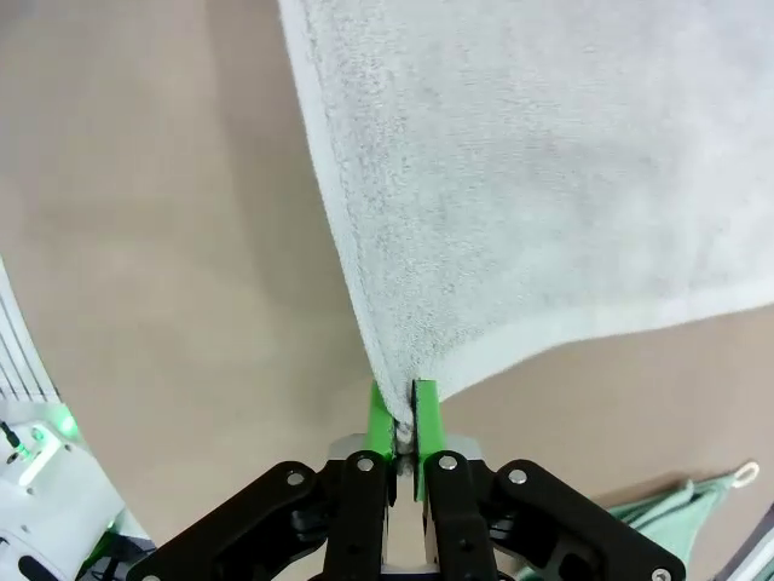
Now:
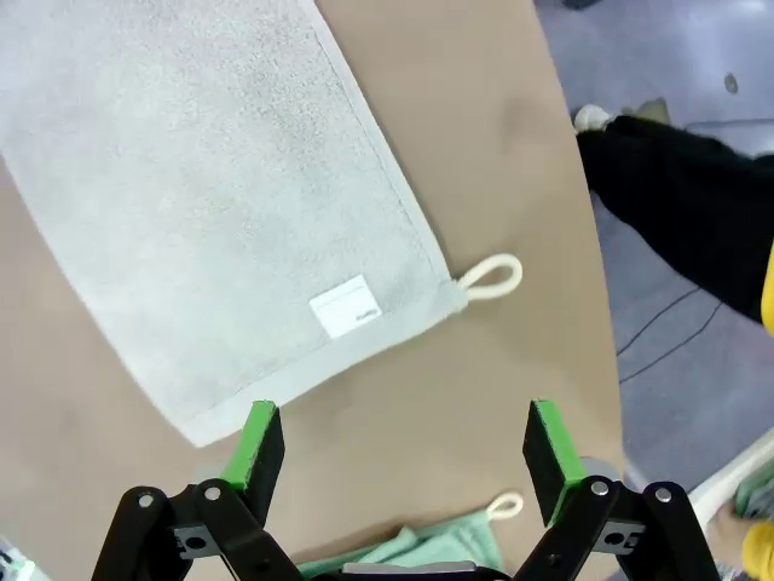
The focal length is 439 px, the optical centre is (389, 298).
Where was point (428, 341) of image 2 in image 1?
out of view
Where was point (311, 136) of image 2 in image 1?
out of view
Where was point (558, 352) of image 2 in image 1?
out of view
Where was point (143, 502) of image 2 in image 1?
on the gripper
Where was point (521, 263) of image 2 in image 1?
out of view
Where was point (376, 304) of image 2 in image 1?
out of view
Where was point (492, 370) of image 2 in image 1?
out of view
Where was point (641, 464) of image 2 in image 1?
hidden
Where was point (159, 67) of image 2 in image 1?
out of view
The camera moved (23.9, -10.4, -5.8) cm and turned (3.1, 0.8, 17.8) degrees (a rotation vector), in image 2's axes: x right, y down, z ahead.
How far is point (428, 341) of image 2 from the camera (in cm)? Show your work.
Same point in image 1: out of view, so can't triangulate
Depth by eye ≈ 25.1 cm
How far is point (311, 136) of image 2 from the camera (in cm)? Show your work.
Same point in image 1: out of view, so can't triangulate
Depth by eye ≈ 20.0 cm
